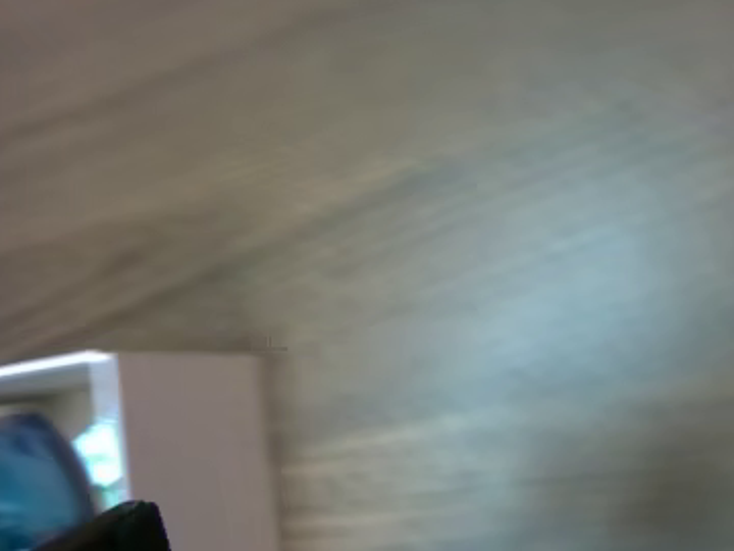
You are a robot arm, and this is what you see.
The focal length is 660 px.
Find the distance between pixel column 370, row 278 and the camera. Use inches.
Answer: ~13 inches
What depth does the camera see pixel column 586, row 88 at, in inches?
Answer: ~12 inches
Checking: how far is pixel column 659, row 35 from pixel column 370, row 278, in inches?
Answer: ~7 inches
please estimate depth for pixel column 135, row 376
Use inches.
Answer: ~10 inches
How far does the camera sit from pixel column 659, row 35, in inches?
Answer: ~11 inches
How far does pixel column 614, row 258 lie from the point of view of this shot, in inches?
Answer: ~11 inches
